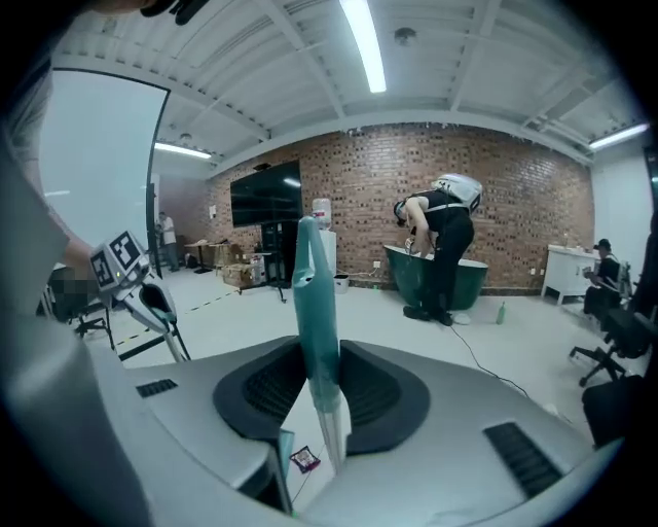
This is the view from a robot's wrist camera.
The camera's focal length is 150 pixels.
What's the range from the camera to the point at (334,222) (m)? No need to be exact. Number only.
2.3
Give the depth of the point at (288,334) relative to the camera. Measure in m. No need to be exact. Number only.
1.2
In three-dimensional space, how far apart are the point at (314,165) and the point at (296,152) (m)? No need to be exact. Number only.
0.4
